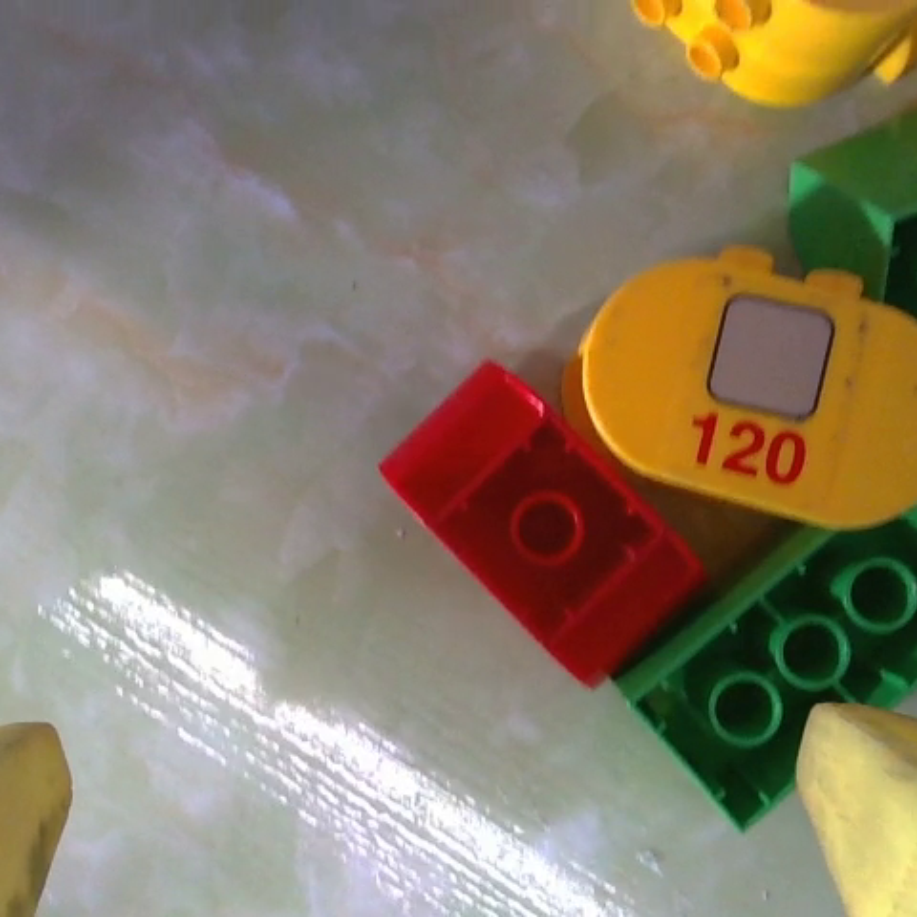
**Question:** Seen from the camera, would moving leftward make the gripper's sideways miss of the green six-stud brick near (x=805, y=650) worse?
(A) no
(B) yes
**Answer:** (B) yes

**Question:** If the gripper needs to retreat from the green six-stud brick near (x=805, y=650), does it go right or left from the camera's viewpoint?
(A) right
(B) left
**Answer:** (B) left

